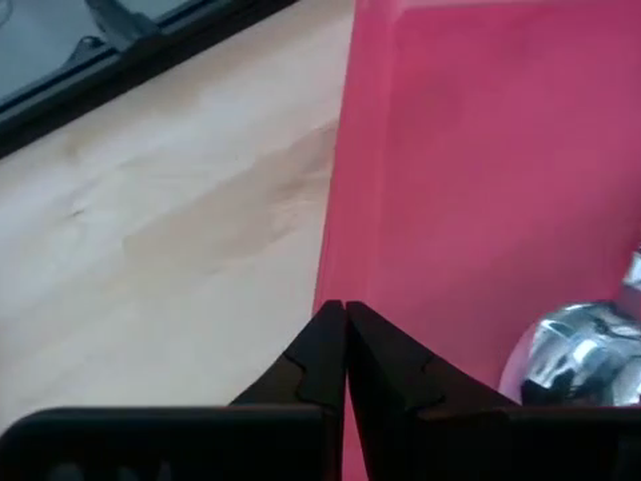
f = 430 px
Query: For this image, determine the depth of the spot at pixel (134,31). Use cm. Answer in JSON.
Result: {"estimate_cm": 23.5}
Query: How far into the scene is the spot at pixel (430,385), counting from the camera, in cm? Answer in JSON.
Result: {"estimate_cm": 6.4}
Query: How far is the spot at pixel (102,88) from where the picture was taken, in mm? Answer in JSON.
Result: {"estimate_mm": 241}
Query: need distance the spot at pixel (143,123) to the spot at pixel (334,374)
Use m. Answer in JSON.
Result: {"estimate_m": 0.212}
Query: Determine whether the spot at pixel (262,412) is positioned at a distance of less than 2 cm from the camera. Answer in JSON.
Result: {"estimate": false}
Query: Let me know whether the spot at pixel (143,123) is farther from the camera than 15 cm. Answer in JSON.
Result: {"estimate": true}
